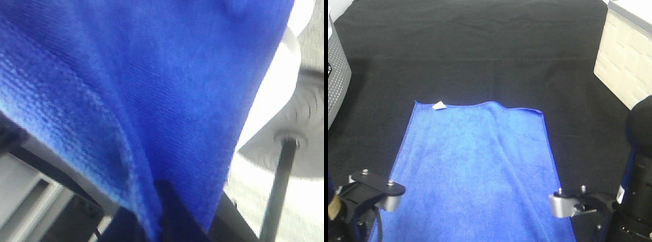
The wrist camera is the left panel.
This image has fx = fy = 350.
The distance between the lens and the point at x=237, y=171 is 1352 mm.
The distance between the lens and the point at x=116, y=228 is 86 mm.
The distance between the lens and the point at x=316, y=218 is 1384 mm.
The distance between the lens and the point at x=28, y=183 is 329 mm.
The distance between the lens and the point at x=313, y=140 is 1064 mm.
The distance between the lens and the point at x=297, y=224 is 1455 mm.
